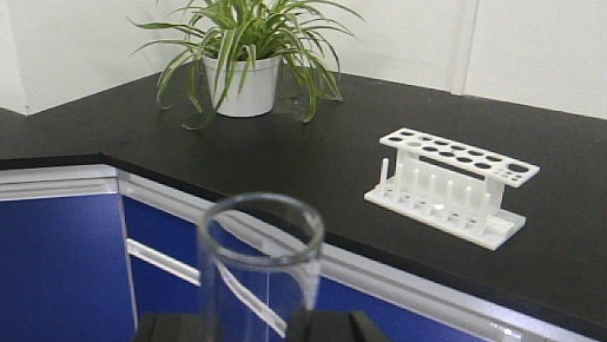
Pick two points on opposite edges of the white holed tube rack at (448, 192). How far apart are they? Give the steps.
True size ≈ 13.5 cm
Edges: (438, 228), (463, 144)
Size in pixels = √((463 − 438)² + (228 − 144)²) = 88 px
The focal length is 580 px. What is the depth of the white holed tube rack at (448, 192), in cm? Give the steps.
Depth = focal length × true size / size in pixels = 580 × 13.5 / 88 = 89.0 cm
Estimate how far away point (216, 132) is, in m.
1.20
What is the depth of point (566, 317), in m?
0.69
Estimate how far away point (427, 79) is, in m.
1.44
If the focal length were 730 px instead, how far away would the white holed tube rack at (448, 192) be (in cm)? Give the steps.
Depth = focal length × true size / size in pixels = 730 × 13.5 / 88 = 112.0 cm
